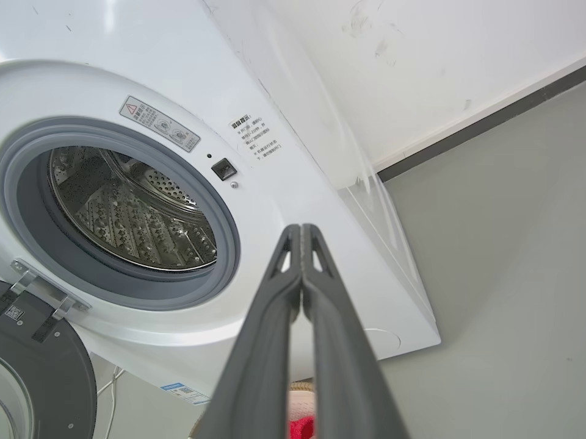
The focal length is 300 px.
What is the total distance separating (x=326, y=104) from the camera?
60.9cm

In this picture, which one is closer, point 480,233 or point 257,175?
point 257,175

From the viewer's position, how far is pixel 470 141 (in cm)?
87.4

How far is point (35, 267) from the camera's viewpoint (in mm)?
489

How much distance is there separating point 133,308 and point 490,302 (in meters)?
0.648

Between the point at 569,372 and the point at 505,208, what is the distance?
14.01 inches

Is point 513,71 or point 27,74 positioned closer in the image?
point 27,74

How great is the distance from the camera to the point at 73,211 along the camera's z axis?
1.783 feet

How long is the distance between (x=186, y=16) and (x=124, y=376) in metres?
1.273

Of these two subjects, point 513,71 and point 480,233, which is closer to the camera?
point 480,233

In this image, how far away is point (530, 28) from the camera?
69.9 centimetres

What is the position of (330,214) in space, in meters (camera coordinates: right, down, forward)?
(0.044, -0.006, 0.357)

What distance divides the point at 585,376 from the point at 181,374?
70.0cm

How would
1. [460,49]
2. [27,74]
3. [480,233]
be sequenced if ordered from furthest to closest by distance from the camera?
[460,49] > [480,233] > [27,74]

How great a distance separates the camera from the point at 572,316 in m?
0.448

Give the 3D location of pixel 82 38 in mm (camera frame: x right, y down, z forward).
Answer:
(-186, -160, 258)

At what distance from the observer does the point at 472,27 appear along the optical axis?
0.713m

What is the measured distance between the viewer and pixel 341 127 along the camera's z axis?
0.648 metres

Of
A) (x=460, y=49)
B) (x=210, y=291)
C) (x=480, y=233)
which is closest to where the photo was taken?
(x=210, y=291)

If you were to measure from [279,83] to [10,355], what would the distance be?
563 millimetres

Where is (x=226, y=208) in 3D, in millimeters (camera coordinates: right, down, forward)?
(-86, -15, 387)

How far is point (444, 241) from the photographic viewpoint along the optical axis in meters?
0.697

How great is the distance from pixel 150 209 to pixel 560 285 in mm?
929
